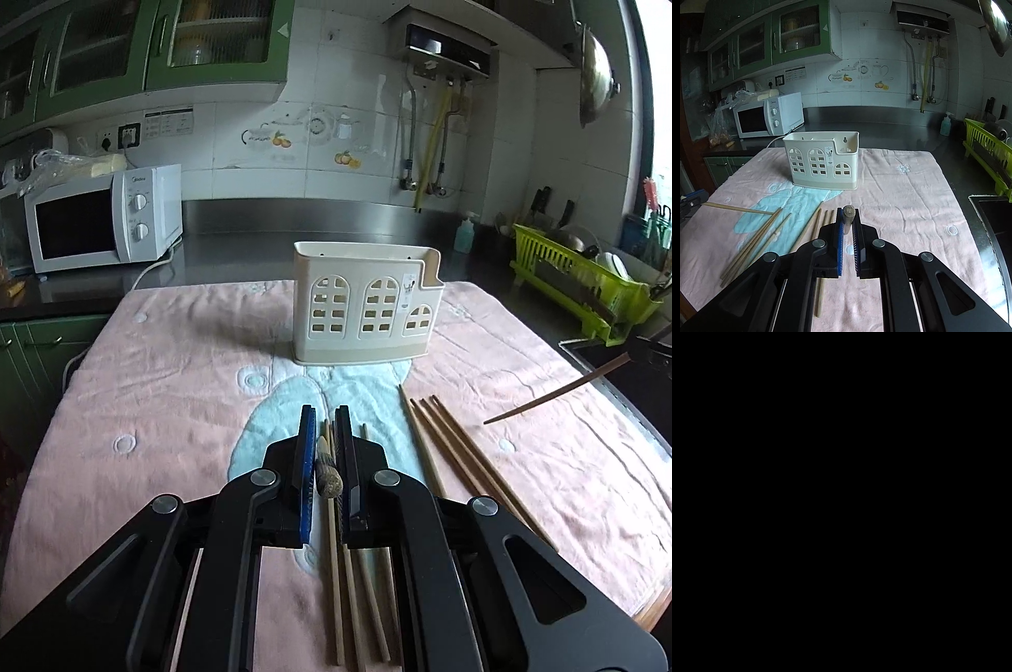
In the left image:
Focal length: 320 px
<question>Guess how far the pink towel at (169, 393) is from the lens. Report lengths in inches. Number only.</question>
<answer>12.7</answer>
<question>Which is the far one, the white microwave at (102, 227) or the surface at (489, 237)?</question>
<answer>surface at (489, 237)</answer>
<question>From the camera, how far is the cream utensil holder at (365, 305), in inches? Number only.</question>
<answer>14.8</answer>
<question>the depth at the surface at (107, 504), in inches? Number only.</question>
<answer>7.6</answer>
